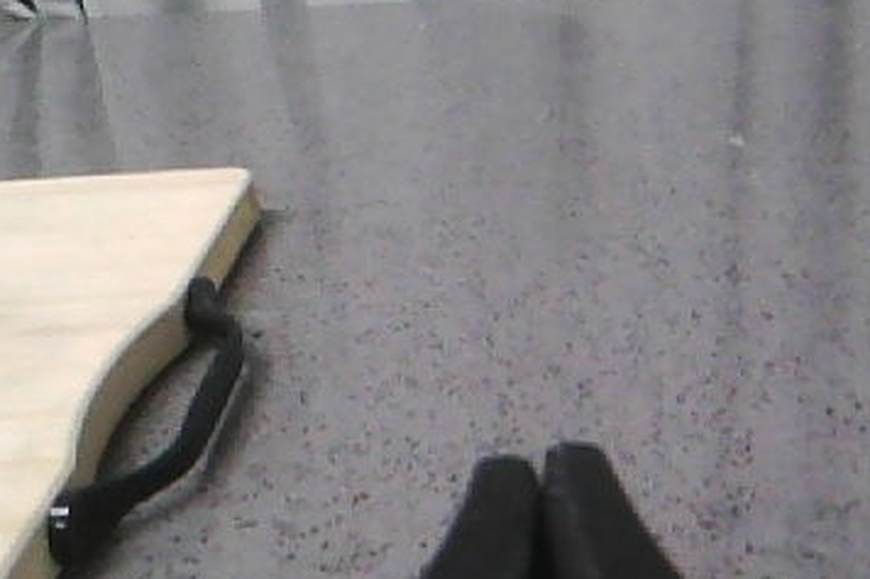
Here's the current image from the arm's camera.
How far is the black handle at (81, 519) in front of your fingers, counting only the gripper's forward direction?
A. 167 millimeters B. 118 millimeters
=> B
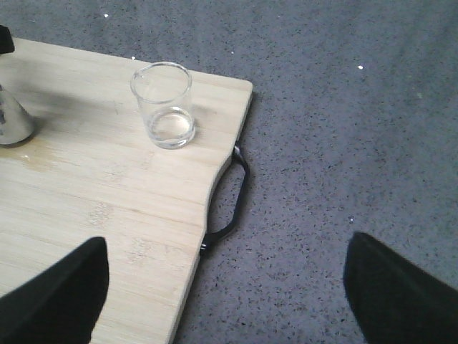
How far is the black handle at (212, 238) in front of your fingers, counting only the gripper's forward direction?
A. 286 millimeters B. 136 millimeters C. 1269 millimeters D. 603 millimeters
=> B
